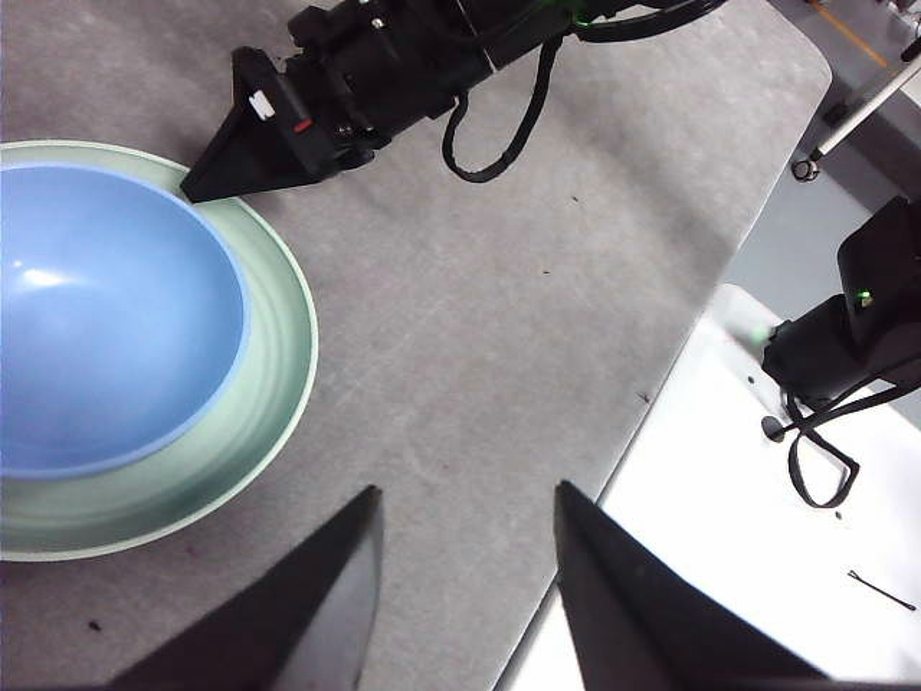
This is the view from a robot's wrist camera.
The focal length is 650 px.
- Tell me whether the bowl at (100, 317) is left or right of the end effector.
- left
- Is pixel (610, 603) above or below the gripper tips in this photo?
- below
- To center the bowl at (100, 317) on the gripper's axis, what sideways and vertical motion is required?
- 17.7 cm left, 2.5 cm down
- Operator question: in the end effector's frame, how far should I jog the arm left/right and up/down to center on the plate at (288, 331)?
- 9.4 cm left, 3.9 cm down
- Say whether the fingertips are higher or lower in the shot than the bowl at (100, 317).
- lower
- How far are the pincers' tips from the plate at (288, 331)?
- roughly 23.2 cm
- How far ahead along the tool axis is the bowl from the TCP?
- roughly 19.1 cm
